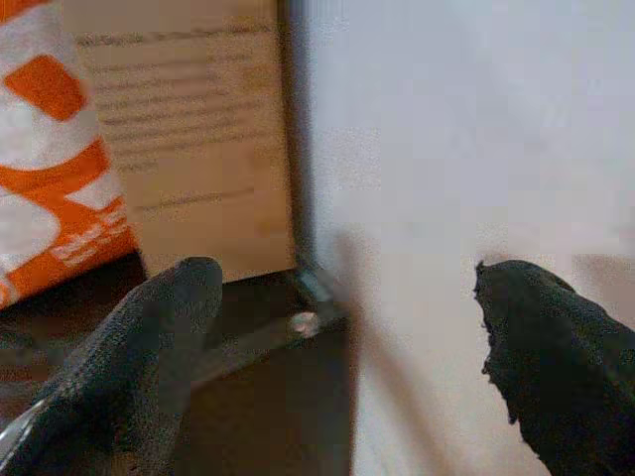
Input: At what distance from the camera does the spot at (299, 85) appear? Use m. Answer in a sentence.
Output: Along the camera's viewing axis, the spot at (299, 85) is 0.374 m out.
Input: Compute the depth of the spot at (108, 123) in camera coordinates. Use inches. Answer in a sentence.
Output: The spot at (108, 123) appears at a camera distance of 13.3 in.
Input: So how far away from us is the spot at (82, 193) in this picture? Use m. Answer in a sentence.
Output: The z-distance from the camera to the spot at (82, 193) is 0.430 m.
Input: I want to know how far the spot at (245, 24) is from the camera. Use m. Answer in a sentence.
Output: Looking through the camera, the spot at (245, 24) is about 0.326 m away.
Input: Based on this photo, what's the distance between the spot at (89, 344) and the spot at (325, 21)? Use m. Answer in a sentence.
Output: A straight line from the spot at (89, 344) to the spot at (325, 21) would be 0.348 m long.
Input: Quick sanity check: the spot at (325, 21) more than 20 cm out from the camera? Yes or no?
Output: Yes
